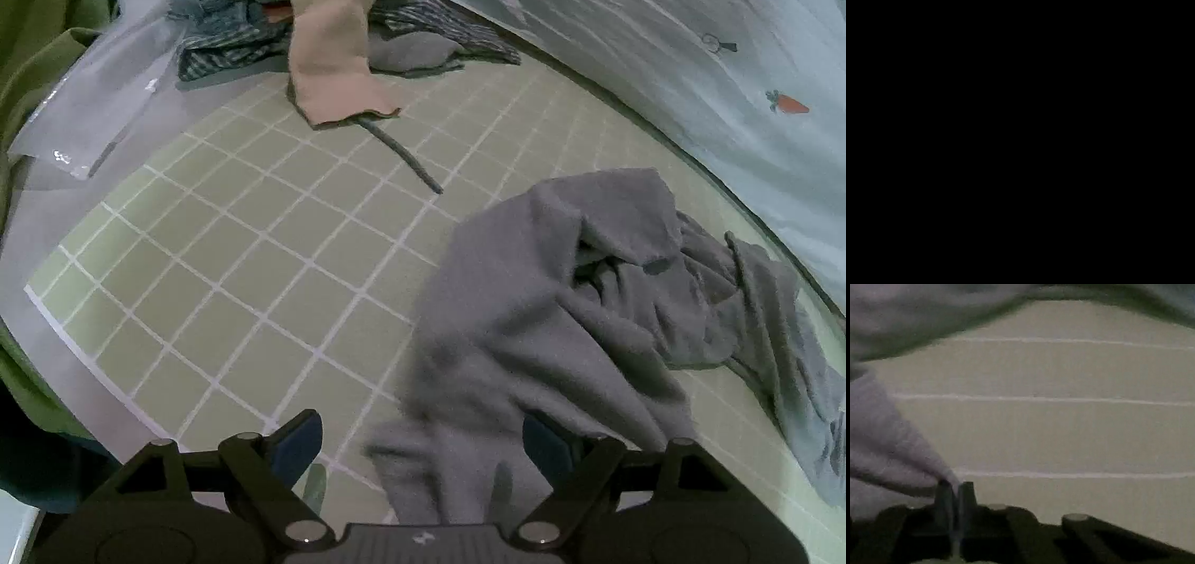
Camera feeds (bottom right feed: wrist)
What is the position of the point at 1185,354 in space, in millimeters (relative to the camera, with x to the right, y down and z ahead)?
(126, -50, 259)

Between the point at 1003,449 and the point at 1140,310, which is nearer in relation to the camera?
the point at 1003,449

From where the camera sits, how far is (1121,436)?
0.220 metres

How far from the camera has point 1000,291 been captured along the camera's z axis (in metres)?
0.255

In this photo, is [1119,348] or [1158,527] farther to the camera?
[1119,348]

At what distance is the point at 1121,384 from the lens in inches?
9.46

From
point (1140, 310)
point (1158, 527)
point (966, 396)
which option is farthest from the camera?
point (1140, 310)

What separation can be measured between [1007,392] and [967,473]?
5.9cm

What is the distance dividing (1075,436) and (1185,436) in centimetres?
7.4

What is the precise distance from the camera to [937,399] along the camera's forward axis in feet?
0.738

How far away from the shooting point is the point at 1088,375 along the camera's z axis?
0.242 m

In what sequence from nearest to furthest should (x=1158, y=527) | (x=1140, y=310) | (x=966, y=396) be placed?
1. (x=1158, y=527)
2. (x=966, y=396)
3. (x=1140, y=310)

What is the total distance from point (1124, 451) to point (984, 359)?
0.108 metres

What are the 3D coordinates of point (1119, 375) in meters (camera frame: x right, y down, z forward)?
(0.067, -0.032, 0.244)

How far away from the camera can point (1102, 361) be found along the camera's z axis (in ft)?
0.817

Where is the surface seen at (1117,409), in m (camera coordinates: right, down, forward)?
(0.060, -0.009, 0.230)

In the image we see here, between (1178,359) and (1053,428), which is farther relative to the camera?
(1178,359)

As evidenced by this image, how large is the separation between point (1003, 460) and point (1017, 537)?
4.90 inches

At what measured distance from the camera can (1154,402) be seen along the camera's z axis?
0.769 feet

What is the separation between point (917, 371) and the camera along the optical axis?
23.4 cm

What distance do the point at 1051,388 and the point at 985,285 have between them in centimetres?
9.0

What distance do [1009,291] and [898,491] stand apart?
167mm

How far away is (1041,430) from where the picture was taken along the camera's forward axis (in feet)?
0.720
